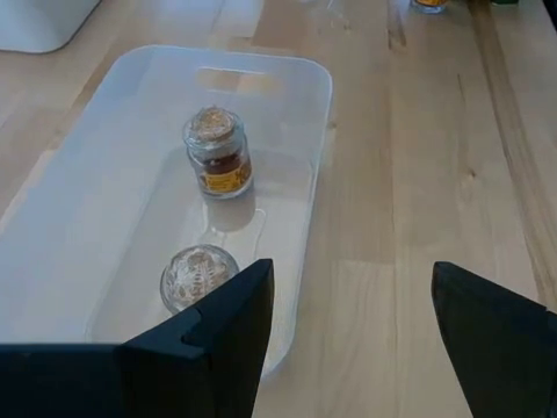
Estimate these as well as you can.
Is the point at x=478, y=123 further back in the scene than the point at x=339, y=288?
1) Yes
2) No
1
What distance is the point at x=368, y=221 from the camera at?
1) 16.2 centimetres
2) 5.9 centimetres
3) 26.7 centimetres
4) 9.8 centimetres
3
Please compare the point at x=176, y=138 and the point at x=555, y=253 and say which is nearer to the camera.
1) the point at x=555, y=253
2) the point at x=176, y=138
1
which of the point at x=34, y=83 and the central bin at pixel x=306, y=151 does the camera see from farther away
1) the point at x=34, y=83
2) the central bin at pixel x=306, y=151
1
